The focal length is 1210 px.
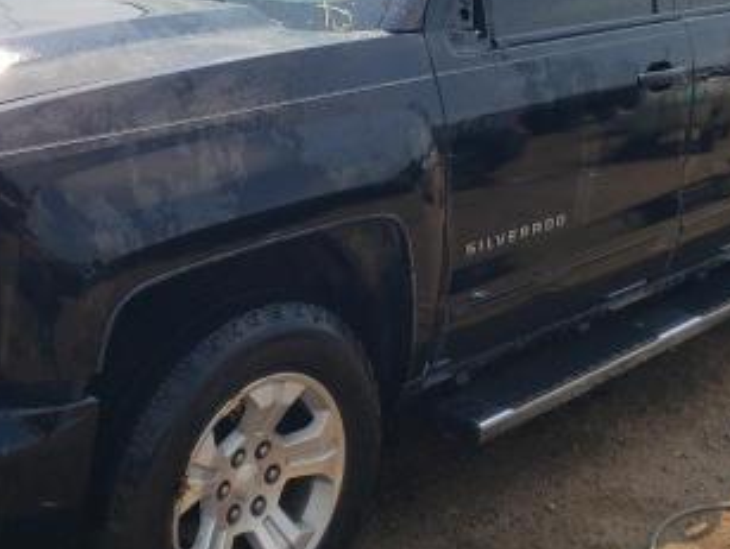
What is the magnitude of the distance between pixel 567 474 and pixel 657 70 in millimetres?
1295

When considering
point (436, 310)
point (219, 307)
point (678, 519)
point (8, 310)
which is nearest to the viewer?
point (8, 310)

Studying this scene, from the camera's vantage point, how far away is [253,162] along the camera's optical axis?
8.31 feet

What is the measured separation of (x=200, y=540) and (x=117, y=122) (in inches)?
39.3

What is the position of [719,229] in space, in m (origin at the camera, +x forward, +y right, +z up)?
(4.29, 1.22, 0.16)

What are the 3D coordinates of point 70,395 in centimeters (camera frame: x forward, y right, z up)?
(233, -57, -24)

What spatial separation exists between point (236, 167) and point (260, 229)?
5.7 inches

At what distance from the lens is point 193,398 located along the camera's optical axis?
2505 millimetres

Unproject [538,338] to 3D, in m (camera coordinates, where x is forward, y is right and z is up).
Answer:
(3.67, 0.51, -0.19)

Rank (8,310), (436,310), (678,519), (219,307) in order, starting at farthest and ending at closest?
(678,519), (436,310), (219,307), (8,310)

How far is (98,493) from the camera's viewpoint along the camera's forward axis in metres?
2.50

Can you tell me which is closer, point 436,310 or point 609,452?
point 436,310

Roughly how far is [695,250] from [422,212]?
1.64m

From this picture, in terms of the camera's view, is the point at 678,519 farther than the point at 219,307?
Yes

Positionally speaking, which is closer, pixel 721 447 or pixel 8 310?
pixel 8 310

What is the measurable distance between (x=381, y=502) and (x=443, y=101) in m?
1.31

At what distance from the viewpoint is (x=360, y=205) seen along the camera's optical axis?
9.03 ft

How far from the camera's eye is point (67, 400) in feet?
7.62

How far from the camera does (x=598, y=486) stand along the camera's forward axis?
3.88 m

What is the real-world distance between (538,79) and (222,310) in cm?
114

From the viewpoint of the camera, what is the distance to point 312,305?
2.84 meters

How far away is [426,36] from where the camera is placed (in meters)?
2.96

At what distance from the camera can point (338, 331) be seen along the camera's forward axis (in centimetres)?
284
